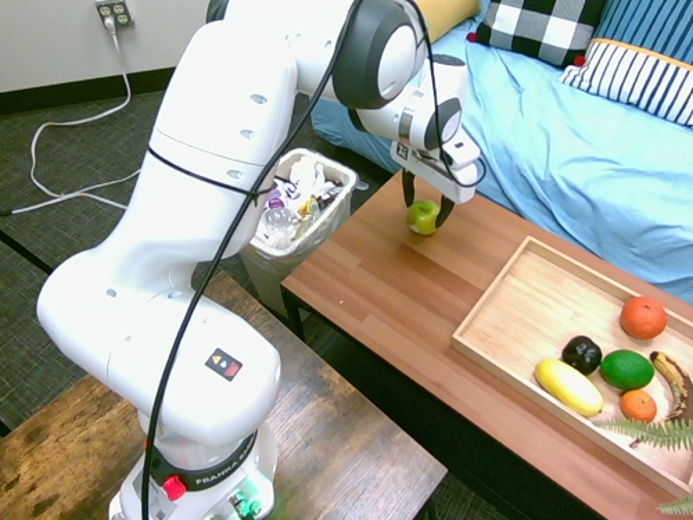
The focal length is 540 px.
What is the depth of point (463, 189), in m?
0.989
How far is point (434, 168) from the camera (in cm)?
103.4
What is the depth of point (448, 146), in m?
0.976
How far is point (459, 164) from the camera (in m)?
0.963
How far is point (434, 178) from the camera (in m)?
1.043
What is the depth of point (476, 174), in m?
0.997
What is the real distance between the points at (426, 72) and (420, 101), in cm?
7.4
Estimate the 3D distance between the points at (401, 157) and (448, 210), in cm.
14.2
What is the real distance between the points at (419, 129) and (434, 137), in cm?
2.8
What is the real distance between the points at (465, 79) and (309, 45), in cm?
49.2
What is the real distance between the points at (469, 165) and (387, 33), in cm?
54.6
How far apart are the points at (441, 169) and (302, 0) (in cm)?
57.7
